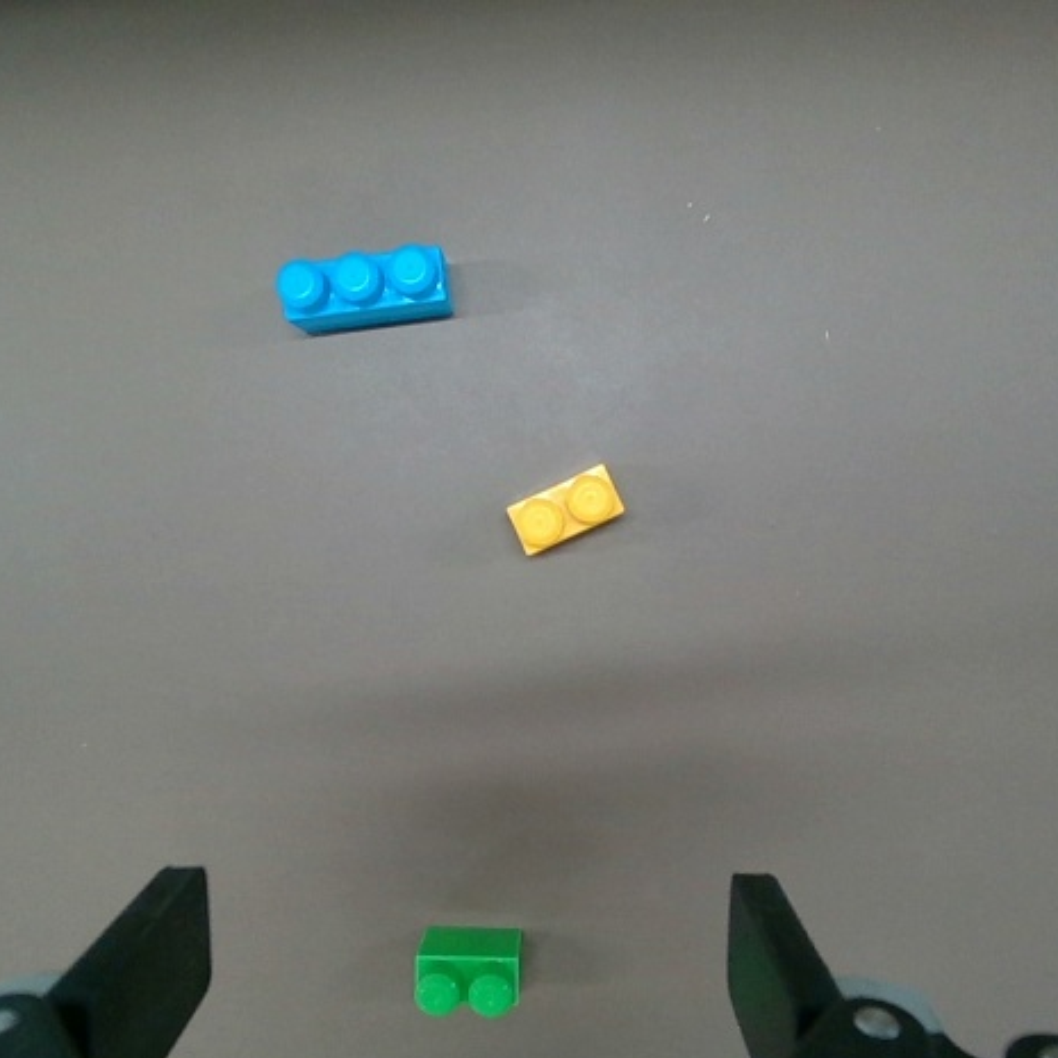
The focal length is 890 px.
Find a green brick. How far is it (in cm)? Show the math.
Pixel: (467, 974)
Edges: (415, 972), (522, 972)
Span in the image = 522 − 415 = 107 px
Physical span ≈ 6.3 cm
Depth = focal length × physical span ÷ span in the image = 890 × 6.3 ÷ 107 = 52.4 cm
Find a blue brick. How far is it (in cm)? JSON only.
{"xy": [362, 290], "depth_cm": 49.4}
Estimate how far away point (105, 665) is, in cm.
56.1
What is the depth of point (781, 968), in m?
0.12
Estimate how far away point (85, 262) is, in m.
0.54
